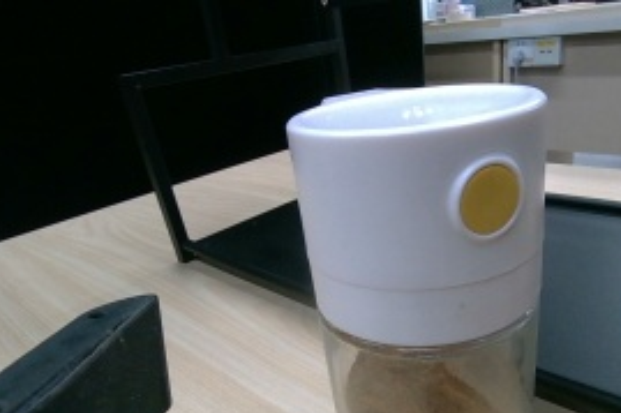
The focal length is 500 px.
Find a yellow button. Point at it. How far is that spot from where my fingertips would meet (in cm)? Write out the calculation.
Where the fingertips would meet: pixel (398, 306), depth ~ 11.2 cm
Yellow button: pixel (490, 190), depth ~ 10.4 cm
Forward = object depth - fingertip depth = 10.4 - 11.2 = -0.8 cm
Right of the fingertips ~ 1.8 cm
Down from the fingertips ~ -2.4 cm
Total distance = sqrt(forward**2 + right**2 + down**2) = sqrt((-0.8)**2 + 1.8**2 + (-2.4)**2) = 3.1 cm
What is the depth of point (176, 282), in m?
0.374
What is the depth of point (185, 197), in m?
0.570
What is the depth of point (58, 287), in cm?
38.8
